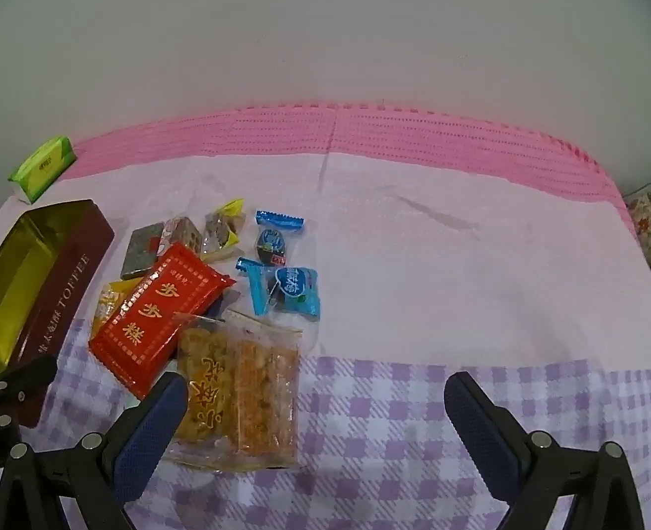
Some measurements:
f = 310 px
> ok so the spot at 199,500 and the spot at 532,158, which one is further away from the camera in this shot
I'd go with the spot at 532,158.
> How far away from the viewer does the spot at 315,261 sit?
Close to 24.9 centimeters.
> Which one is less deep in the scene, the spot at 341,386 or the spot at 435,284?
The spot at 341,386 is the nearer one.
> Compare the spot at 477,213 with the spot at 115,103: which one is closer to the camera?
The spot at 477,213 is in front.
